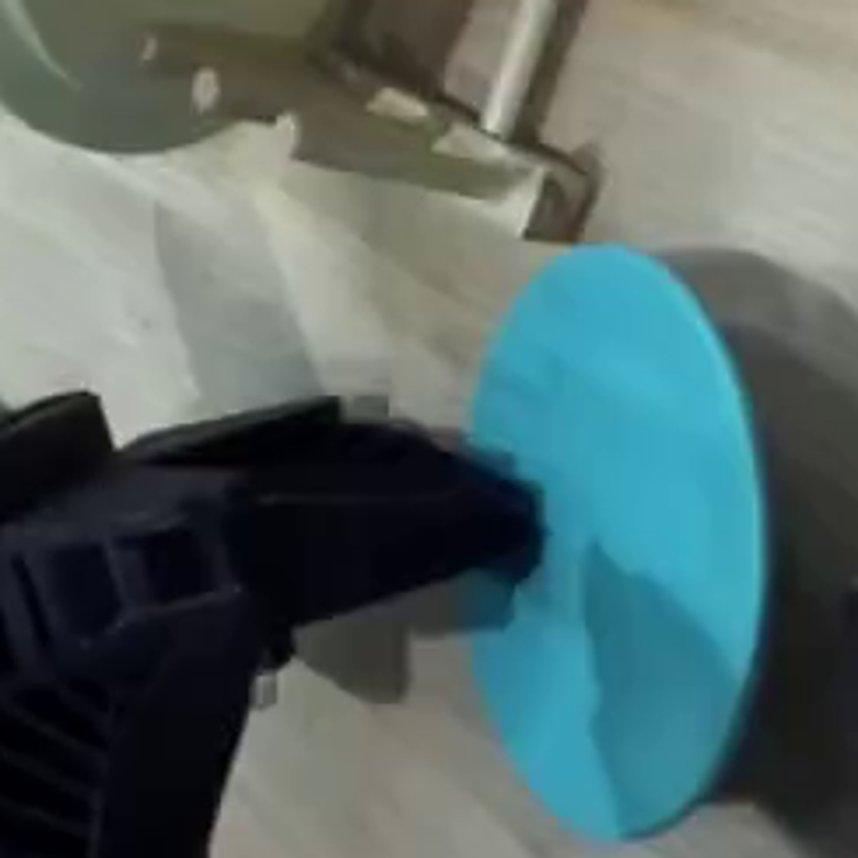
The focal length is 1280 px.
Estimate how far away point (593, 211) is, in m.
0.276
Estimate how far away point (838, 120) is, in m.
0.240
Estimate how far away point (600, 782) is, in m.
0.247
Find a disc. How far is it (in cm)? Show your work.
Pixel: (618, 642)
Edges: (616, 249), (625, 838)
Size in the image = √((625 − 616)² + (838 − 249)²) = 589 px
Actual size ≈ 10.9 cm
Distance = focal length × actual size ÷ size in the image = 1280 × 10.9 ÷ 589 = 23.7 cm
